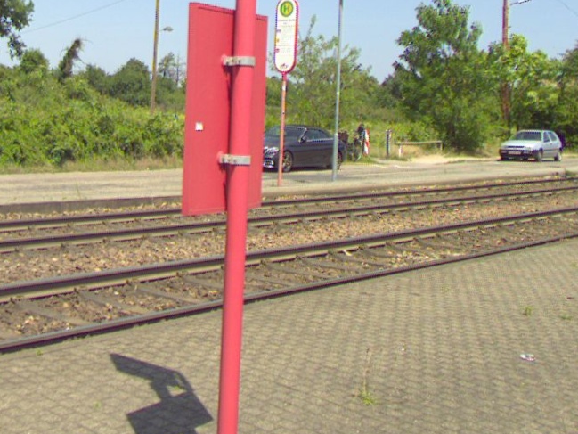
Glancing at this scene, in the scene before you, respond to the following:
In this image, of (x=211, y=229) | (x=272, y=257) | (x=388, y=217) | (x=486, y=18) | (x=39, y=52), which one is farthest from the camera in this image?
(x=39, y=52)

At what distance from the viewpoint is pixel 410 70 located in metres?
45.1

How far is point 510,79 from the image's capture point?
51.4 metres

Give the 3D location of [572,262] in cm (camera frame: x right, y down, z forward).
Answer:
(265, 39, 978)

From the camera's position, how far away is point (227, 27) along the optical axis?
3.32m

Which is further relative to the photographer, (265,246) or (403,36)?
(403,36)

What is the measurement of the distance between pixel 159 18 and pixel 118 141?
758 inches

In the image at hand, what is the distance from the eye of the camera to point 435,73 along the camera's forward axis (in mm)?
44818

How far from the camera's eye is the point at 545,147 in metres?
43.7

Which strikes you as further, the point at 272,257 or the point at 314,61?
the point at 314,61

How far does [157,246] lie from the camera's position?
10427 millimetres

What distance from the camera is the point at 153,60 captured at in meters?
42.9

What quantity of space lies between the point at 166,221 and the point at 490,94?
115 feet

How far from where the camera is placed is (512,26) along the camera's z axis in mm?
51178

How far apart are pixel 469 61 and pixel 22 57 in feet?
130

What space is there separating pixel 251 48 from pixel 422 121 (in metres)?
41.2

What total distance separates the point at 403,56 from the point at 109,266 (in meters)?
38.2

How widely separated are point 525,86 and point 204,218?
136 feet

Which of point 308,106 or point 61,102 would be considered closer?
point 308,106

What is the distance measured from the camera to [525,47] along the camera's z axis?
5057 cm

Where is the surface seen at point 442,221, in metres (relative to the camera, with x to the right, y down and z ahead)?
(2.35, 0.03, 15.51)

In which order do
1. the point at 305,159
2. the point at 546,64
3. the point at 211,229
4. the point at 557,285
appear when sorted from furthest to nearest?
the point at 546,64
the point at 305,159
the point at 211,229
the point at 557,285

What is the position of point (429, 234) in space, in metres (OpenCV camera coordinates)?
(1.90, 0.21, 13.60)
